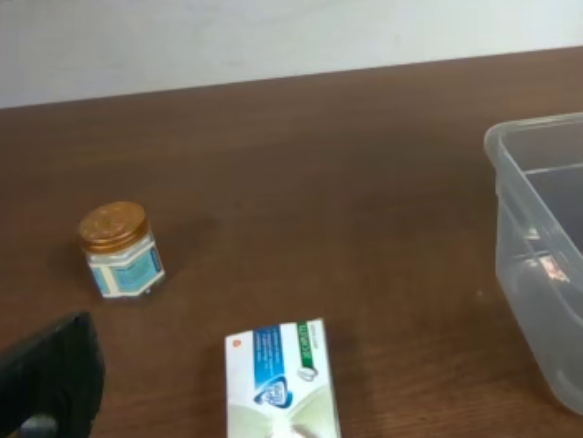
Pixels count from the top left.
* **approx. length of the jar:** 5.9 centimeters.
